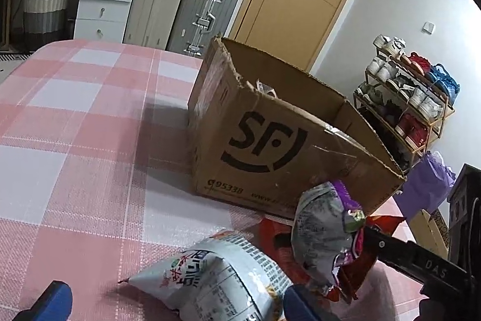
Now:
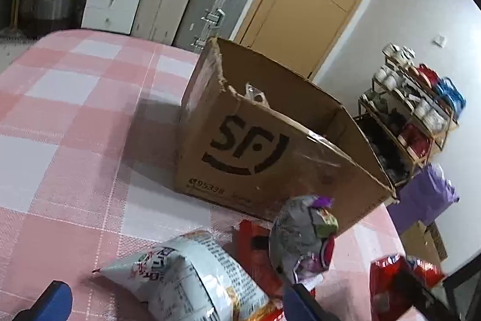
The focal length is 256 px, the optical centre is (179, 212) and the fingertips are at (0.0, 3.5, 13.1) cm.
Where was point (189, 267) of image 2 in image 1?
[228, 269]
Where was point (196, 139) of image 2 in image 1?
[214, 139]
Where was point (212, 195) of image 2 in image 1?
[230, 196]
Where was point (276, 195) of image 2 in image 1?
[294, 191]
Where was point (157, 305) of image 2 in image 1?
[193, 312]
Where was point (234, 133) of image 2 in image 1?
[253, 130]
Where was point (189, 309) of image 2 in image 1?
[231, 312]
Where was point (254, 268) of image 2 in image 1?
[283, 266]
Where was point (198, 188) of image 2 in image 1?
[216, 189]
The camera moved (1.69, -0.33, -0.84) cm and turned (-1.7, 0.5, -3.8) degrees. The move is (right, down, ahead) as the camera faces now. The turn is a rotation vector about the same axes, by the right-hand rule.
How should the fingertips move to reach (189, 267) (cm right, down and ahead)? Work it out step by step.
In image 1: (228, 269)
Lens distortion: small
With the camera's turn undone = (228, 269) rotated by (1.7, -0.5, 3.8) degrees = (222, 264)
Shift in x = 222 - 189 = 33 px
Pixels from centre = 222 - 179 = 43 px
Depth = (focal length * move right - pixels from centre * move ahead) / shift = (256 * 1.69 - 43 * (-0.84)) / 33 = (432.64 - (-36.12)) / 33 = 468.76 / 33 = 14.2 cm
Right of the camera = (x - centre x) * depth / focal length = (189 - 179) * 14.2 / 256 = 0.6 cm
Down from the camera = (y - centre y) * depth / focal length = (267 - 212) * 14.2 / 256 = 3.1 cm
Offset = (right, down, depth) - fingertips = (0.6, 3.1, 14.2) - (0.0, 3.5, 13.1) = (0.6, -0.4, 1.1) cm
Between the fingers? maybe
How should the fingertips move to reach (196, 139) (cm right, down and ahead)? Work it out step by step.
In image 1: (214, 139)
Lens distortion: small
With the camera's turn undone = (214, 139) rotated by (1.7, -0.5, 3.8) degrees = (217, 133)
Shift in x = 217 - 196 = 21 px
Pixels from centre = 217 - 179 = 38 px
Depth = (focal length * move right - pixels from centre * move ahead) / shift = (256 * 1.69 - 38 * (-0.84)) / 21 = (432.64 - (-31.92)) / 21 = 464.56 / 21 = 22.1 cm
Right of the camera ~ 1.5 cm
Down from the camera ~ -6.5 cm
Offset = (right, down, depth) - fingertips = (1.5, -6.5, 22.1) - (0.0, 3.5, 13.1) = (1.5, -10.0, 9.0) cm
Between the fingers? no
